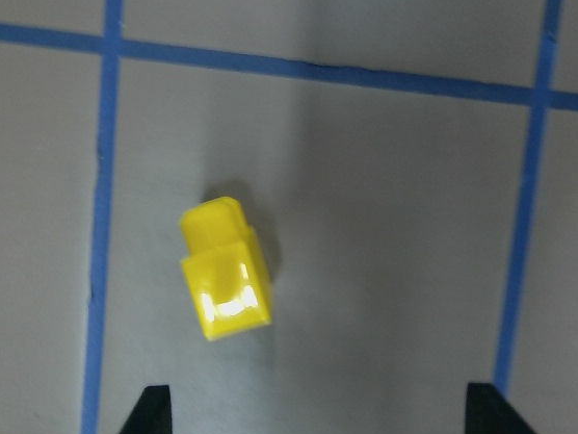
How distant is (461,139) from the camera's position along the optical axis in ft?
0.898

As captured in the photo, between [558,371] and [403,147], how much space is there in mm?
164

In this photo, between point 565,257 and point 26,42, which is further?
point 565,257

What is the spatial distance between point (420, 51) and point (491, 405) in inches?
7.79

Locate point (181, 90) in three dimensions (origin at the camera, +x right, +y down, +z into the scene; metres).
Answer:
(-0.060, -0.070, 0.267)

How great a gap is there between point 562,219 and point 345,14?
17.1 centimetres

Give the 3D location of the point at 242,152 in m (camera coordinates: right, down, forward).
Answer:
(-0.026, -0.036, 0.272)

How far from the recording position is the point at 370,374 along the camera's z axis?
0.288 meters

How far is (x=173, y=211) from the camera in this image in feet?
0.902

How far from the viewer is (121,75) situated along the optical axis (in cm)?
26.5

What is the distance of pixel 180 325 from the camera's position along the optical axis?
0.927 feet

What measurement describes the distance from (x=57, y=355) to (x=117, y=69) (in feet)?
0.556

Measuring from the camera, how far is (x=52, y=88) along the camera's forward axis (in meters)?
0.265

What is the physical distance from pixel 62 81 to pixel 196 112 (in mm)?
76

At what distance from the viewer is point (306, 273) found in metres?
0.280

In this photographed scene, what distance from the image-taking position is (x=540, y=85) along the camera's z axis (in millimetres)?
271

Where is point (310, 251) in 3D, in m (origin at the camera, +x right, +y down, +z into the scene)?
(0.012, 0.020, 0.279)

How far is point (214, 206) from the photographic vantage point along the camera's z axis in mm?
237

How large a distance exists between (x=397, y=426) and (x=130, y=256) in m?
0.188
